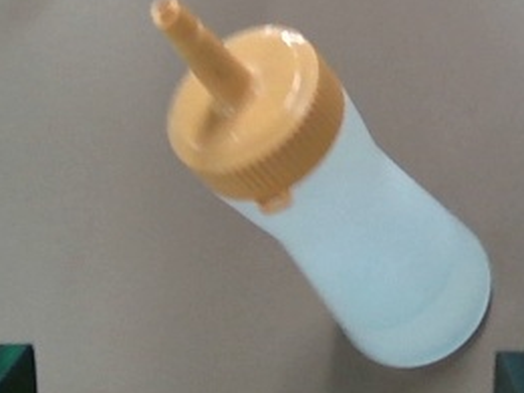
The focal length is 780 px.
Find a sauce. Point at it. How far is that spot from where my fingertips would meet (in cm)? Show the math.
Where the fingertips would meet: pixel (271, 365), depth ≈ 16.4 cm
Sauce: pixel (329, 200), depth ≈ 23.8 cm
Ahead = object depth − fingertip depth = 23.8 − 16.4 = 7.4 cm
Right of the fingertips ≈ 1.3 cm
Down from the fingertips ≈ -2.4 cm
Total distance = √(ahead² + right² + down²) = √(7.4² + 1.3² + (-2.4)²) = 7.9 cm
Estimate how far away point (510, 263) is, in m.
0.334
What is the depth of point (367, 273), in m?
0.268
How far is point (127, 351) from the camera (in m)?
0.395
